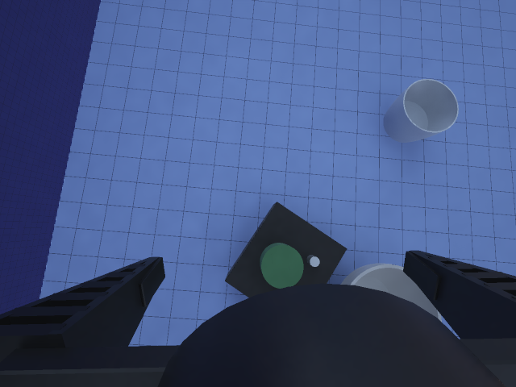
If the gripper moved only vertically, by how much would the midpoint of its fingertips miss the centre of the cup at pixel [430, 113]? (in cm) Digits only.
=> 21.5
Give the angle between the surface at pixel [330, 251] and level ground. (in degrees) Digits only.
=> 0
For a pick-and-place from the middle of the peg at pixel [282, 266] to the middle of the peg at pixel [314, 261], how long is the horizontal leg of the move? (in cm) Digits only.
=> 3.0
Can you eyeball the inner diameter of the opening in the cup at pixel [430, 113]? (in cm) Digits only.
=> 5.5
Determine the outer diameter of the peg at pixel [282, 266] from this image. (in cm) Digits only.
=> 3.5
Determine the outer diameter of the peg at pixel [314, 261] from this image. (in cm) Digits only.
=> 0.9
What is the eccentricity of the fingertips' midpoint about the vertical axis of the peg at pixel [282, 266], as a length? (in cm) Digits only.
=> 2.1
